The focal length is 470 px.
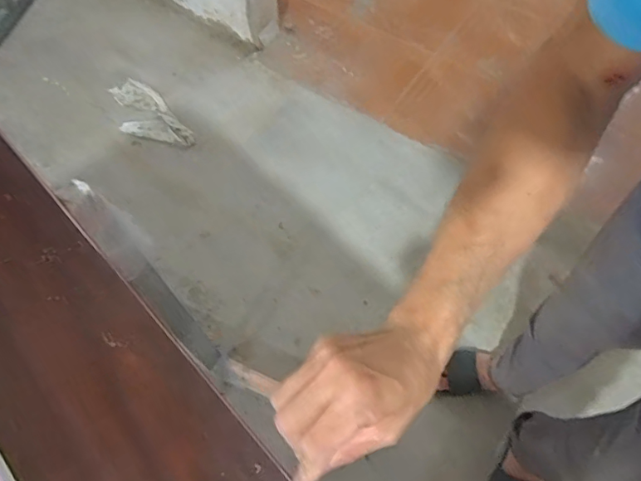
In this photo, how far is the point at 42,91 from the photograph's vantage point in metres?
1.745

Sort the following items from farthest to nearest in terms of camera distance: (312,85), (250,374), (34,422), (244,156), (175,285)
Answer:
(312,85), (244,156), (175,285), (250,374), (34,422)

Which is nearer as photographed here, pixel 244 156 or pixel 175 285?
pixel 175 285

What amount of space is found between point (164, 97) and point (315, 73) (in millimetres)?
553

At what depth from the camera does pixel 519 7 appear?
72.30 inches

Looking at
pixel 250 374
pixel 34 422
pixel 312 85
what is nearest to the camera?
pixel 34 422

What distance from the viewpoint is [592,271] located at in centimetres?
62.6

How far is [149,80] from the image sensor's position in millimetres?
1763

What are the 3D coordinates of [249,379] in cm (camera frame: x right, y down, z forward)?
(-17.2, 33.6, 114.4)

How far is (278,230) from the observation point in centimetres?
138.7

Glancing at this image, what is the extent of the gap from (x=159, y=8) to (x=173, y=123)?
0.699 meters

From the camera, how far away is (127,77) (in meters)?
1.755

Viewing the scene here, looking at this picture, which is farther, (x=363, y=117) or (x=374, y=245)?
(x=363, y=117)

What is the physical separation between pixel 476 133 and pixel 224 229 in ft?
2.729

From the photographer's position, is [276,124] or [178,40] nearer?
[276,124]

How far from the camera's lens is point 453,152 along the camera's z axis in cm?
142.9

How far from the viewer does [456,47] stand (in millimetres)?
1778

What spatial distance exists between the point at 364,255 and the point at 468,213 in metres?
0.962

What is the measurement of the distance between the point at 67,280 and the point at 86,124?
1442mm

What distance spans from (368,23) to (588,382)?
1.487 meters

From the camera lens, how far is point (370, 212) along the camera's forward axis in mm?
1374

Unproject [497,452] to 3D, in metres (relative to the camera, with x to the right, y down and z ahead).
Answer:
(0.418, 0.500, 1.115)

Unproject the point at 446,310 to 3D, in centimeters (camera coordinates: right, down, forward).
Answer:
(9.5, 5.3, 35.6)
